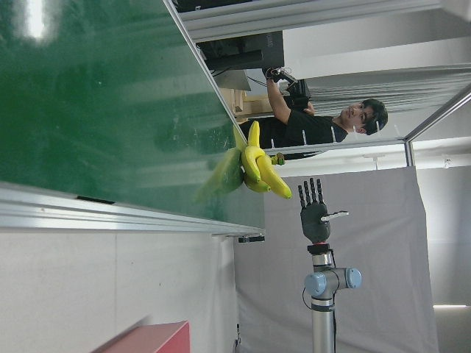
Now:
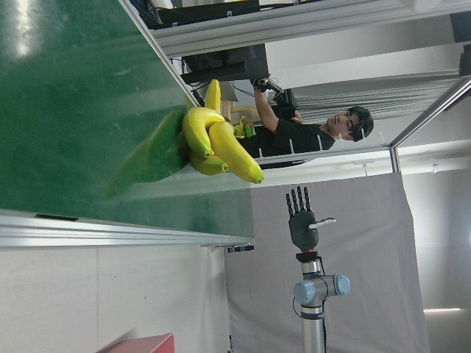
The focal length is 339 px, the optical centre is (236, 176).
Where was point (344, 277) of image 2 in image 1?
[356, 270]
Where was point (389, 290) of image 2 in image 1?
[399, 284]
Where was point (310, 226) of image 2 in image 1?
[322, 219]
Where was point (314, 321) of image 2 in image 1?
[325, 313]
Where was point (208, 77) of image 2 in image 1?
[224, 65]
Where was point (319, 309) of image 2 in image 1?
[330, 302]
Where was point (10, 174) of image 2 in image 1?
[51, 155]
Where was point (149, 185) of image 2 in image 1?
[173, 172]
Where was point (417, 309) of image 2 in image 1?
[427, 304]
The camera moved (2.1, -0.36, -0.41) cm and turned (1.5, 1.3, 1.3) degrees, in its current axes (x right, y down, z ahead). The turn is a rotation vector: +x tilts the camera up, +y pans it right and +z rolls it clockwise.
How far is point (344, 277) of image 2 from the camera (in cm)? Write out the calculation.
Match in image 1: (356, 270)
Lens distortion: small
With the camera's turn undone = (356, 270) rotated by (-1.5, -1.3, -1.3) degrees = (350, 276)
Parallax in x = 350 - 344 = 6 px, too small to triangulate
Estimated depth ≈ 127.0 cm
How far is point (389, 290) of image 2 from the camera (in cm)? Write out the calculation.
Match in image 1: (399, 284)
Lens distortion: small
With the camera's turn undone = (399, 284) rotated by (-1.5, -1.3, -1.3) degrees = (393, 289)
Parallax in x = 393 - 389 = 4 px, too small to triangulate
Estimated depth ≈ 160.9 cm
